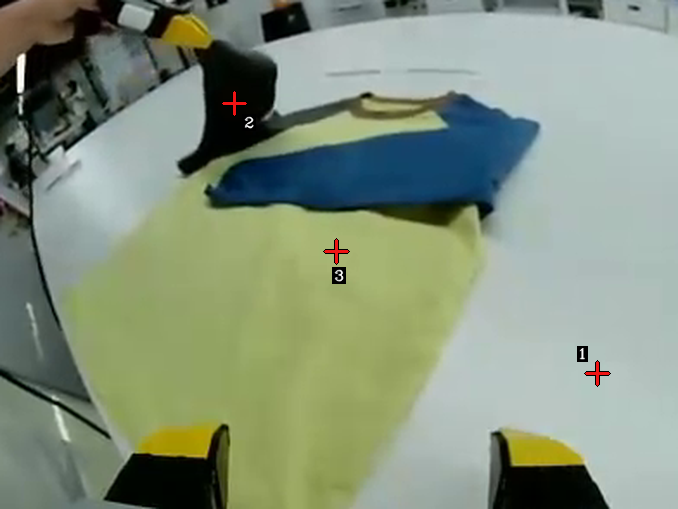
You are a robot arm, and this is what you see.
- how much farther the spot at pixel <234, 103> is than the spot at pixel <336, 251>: 120mm
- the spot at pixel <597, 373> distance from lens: 125mm
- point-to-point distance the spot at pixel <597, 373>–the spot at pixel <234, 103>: 385mm
